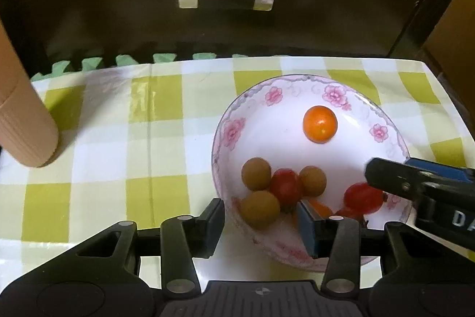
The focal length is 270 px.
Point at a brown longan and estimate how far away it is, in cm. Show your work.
Pixel: (259, 209)
Edge pixels: (245, 221), (275, 197)
Span in the image = √((275 - 245)² + (221 - 197)²) = 38 px
Actual span ≈ 2.8 cm
Distance from the camera = focal length × actual span / span in the image = 270 × 2.8 / 38 = 19.9 cm
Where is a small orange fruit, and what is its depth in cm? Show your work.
Pixel: (320, 121)
Edge pixels: (320, 105), (320, 142)
Span in the image = 142 - 105 = 37 px
Actual span ≈ 3.4 cm
Distance from the camera = focal length × actual span / span in the image = 270 × 3.4 / 37 = 24.8 cm
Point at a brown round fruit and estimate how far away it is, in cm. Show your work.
Pixel: (255, 173)
Edge pixels: (241, 174), (271, 174)
Span in the image = 271 - 241 = 30 px
Actual span ≈ 2.3 cm
Distance from the camera = focal length × actual span / span in the image = 270 × 2.3 / 30 = 20.7 cm
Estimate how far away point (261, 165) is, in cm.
21.0
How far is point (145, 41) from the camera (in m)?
0.27
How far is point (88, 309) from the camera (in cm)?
4.6
